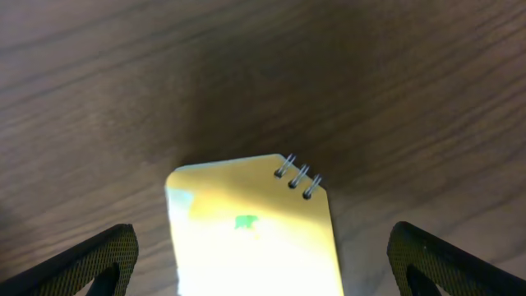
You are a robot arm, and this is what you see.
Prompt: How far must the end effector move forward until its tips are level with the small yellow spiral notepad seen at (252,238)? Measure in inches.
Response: 1.2 in

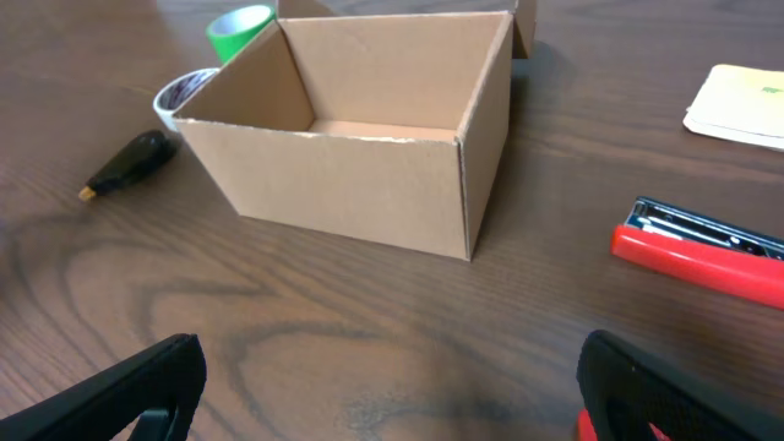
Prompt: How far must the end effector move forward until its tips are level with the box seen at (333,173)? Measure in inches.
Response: 5.8 in

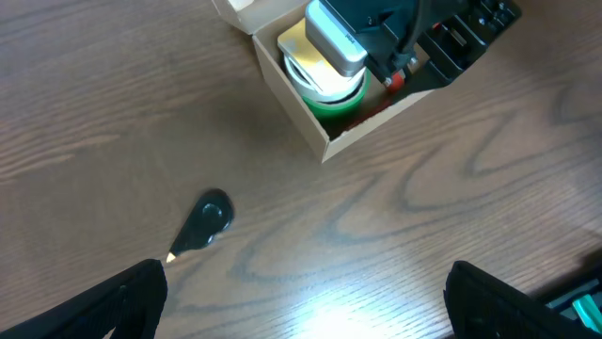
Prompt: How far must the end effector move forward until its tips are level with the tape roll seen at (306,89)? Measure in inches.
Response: 9.6 in

